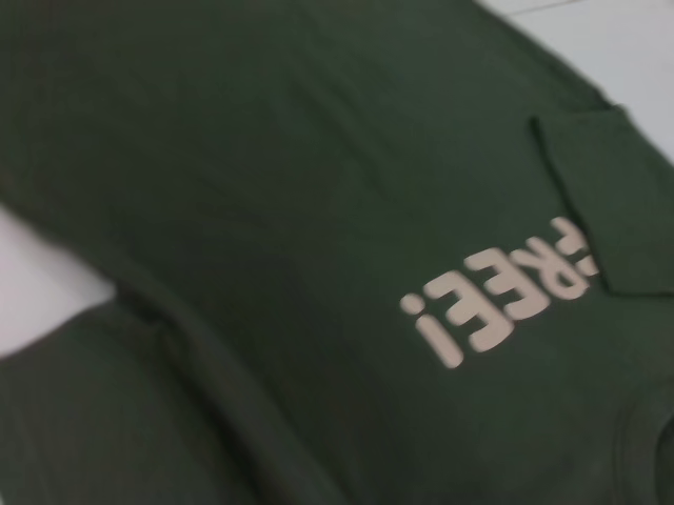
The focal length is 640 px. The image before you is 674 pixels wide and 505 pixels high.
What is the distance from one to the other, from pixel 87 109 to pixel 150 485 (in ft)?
0.806

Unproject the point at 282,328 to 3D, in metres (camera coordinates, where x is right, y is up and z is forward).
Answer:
(-0.025, -0.039, 0.341)

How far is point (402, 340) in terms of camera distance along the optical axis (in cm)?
35.8

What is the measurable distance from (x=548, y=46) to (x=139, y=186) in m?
0.454

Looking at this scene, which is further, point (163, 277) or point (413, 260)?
point (413, 260)

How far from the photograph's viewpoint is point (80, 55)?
1.450 ft

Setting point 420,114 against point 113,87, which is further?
point 420,114

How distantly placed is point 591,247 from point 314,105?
223mm

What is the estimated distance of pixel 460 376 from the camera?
1.160 feet

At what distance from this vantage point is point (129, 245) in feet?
1.130

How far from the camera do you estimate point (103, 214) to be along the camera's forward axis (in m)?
0.356

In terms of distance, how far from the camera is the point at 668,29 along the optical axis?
75.2cm

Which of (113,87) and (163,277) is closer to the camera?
(163,277)

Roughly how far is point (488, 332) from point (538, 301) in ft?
0.167

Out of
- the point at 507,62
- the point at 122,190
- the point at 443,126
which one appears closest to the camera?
the point at 122,190

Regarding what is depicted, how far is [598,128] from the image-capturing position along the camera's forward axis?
54.5 cm

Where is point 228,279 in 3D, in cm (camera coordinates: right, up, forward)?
(-5.6, -1.3, 35.1)

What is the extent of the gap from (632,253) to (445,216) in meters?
0.140

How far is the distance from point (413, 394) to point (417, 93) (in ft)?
0.911

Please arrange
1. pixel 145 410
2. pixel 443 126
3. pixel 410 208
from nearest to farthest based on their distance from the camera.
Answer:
pixel 145 410 < pixel 410 208 < pixel 443 126

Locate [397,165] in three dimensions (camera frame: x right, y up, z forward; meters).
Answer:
(0.048, 0.065, 0.455)

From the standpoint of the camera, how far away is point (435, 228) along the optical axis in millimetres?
425

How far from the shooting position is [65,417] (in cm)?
28.1
